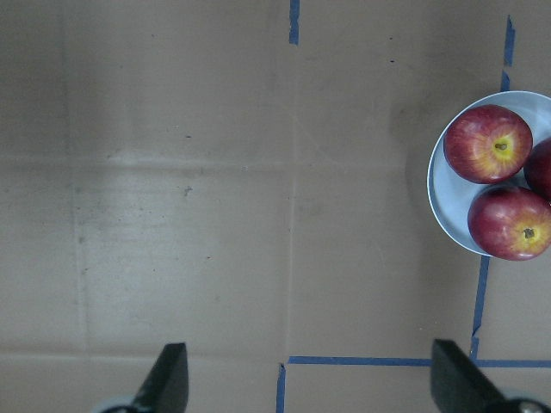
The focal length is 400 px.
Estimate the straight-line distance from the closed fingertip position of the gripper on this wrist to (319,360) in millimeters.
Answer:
364

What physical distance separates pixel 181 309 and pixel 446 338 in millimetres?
327

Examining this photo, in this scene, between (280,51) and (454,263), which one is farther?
(454,263)

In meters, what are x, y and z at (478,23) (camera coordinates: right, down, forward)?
(0.217, -0.199, 0.429)

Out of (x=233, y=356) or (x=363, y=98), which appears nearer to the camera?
(x=363, y=98)

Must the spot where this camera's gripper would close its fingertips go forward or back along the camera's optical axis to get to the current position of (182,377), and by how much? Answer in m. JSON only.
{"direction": "back", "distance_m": 0.020}

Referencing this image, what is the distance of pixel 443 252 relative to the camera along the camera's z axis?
0.47 m

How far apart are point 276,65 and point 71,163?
25.4cm

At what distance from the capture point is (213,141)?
44.8 cm

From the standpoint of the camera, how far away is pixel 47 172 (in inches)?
17.81

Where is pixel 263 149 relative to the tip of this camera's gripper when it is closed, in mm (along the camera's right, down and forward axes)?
(-28, -124, 290)

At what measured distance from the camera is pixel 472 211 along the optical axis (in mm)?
438

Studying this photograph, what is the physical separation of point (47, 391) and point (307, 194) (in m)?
0.41

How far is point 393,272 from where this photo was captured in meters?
0.48

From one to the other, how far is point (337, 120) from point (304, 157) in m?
0.06

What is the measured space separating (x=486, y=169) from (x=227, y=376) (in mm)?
380

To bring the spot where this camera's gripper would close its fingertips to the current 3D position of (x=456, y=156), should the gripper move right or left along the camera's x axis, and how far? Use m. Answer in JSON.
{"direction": "right", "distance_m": 0.169}

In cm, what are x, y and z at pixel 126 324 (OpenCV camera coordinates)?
(-18.3, 14.2, 48.5)

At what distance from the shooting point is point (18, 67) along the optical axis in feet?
1.42

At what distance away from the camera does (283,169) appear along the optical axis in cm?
45.4

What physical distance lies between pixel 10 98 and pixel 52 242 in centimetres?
16.6

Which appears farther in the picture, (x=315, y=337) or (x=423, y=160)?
(x=315, y=337)

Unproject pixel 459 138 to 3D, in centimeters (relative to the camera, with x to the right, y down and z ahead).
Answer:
(18.0, -6.9, 39.4)

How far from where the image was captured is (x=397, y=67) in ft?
1.43

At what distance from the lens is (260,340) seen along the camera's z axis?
490mm
